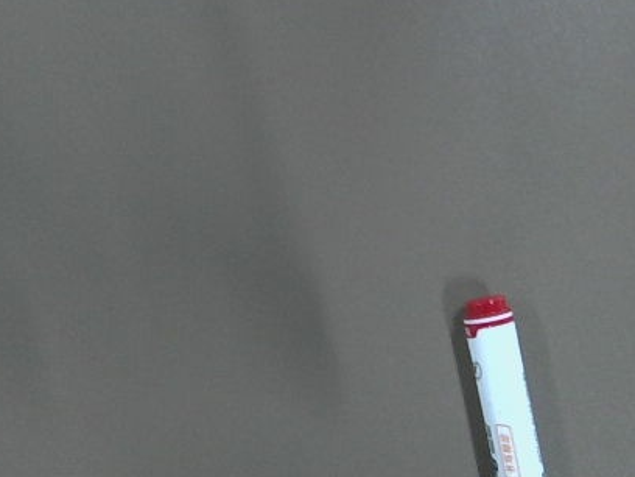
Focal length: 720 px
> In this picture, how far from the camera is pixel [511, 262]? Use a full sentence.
The camera depth at pixel [511, 262] is 22.3 cm.
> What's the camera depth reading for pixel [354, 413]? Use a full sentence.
Pixel [354, 413] sits 22.3 cm from the camera.
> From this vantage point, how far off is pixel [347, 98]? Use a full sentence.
From the lens, pixel [347, 98] is about 22.6 cm away.
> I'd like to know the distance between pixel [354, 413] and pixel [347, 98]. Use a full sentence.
Between pixel [354, 413] and pixel [347, 98], the distance is 9.8 cm.
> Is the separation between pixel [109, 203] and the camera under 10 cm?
No
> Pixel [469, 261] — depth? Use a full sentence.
The distance between the lens and pixel [469, 261] is 22.4 cm.
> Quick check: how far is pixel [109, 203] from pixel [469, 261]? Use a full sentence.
The actual distance between pixel [109, 203] and pixel [469, 261] is close to 11.3 cm.
